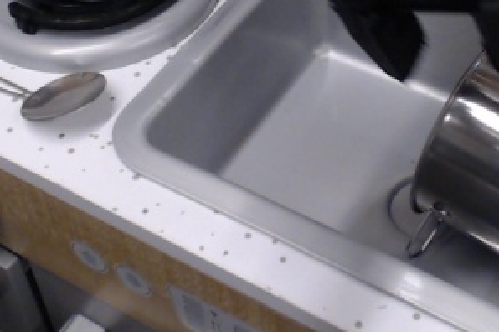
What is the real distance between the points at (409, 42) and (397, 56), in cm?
1.1
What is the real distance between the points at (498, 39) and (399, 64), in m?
0.062
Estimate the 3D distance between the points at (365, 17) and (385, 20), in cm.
2.0
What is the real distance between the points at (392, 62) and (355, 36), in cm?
2.1
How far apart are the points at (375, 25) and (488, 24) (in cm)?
5.7
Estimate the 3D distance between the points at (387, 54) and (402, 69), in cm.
1.4
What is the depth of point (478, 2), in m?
0.390
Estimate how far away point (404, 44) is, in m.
0.447
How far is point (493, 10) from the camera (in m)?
0.382
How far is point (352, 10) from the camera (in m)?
0.419
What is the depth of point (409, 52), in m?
0.451
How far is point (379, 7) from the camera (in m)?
0.426
